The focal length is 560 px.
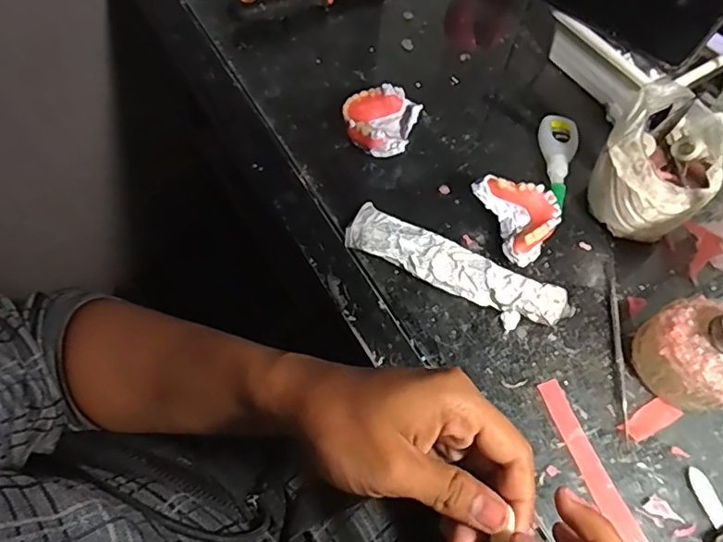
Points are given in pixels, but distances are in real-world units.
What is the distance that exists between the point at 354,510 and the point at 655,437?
0.22 meters

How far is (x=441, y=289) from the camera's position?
42.6 cm

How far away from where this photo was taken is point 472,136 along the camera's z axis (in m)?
0.51

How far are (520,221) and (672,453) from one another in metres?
0.20

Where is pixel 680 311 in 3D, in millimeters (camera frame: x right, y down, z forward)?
(220, 28, 385)

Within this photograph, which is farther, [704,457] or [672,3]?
[672,3]

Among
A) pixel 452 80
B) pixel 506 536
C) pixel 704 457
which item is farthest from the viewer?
pixel 452 80

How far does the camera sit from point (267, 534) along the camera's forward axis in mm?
354

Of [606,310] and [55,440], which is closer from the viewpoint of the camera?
[55,440]

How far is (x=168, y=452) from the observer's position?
38.5cm

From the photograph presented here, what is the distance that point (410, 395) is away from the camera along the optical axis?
27.5 cm

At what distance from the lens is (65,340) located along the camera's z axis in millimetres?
375

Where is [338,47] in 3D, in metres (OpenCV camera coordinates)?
(-0.023, -0.224, 0.560)

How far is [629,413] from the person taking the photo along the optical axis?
1.292ft

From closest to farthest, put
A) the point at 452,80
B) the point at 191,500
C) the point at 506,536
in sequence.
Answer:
the point at 506,536
the point at 191,500
the point at 452,80

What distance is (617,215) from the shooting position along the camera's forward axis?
44.3 cm

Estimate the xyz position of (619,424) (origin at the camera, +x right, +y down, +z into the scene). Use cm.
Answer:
(18.1, 10.7, 39.0)

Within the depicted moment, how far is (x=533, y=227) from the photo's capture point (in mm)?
436

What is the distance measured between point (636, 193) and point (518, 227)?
0.09 meters

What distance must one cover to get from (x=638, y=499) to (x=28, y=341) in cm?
41.5

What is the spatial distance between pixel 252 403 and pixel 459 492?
0.394 feet

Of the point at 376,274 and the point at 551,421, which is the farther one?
the point at 376,274

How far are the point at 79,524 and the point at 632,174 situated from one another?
420 millimetres
